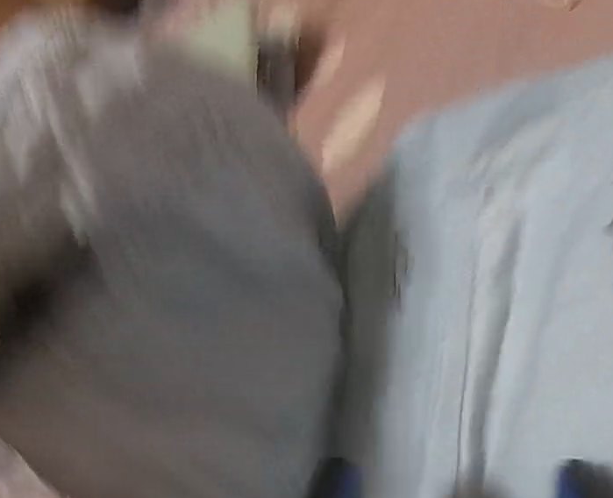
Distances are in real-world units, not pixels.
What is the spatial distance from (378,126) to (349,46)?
0.229 m

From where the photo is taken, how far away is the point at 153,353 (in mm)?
161

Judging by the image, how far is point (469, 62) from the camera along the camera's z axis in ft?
1.078

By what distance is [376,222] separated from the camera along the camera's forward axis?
260 millimetres

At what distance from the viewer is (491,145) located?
0.209m

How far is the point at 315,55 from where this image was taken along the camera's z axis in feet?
2.021

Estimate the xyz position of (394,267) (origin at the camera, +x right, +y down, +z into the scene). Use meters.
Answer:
(0.038, 0.008, 0.231)

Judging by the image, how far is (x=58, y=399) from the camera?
0.139 meters

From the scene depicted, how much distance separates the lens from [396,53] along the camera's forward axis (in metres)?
0.447

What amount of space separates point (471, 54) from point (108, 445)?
31.1 cm

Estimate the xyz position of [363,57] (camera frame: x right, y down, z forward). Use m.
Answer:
(0.047, -0.191, 0.514)

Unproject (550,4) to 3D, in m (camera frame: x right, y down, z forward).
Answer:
(0.135, -0.156, 0.282)

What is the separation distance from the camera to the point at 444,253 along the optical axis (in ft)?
0.668

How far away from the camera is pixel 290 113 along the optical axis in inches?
21.30
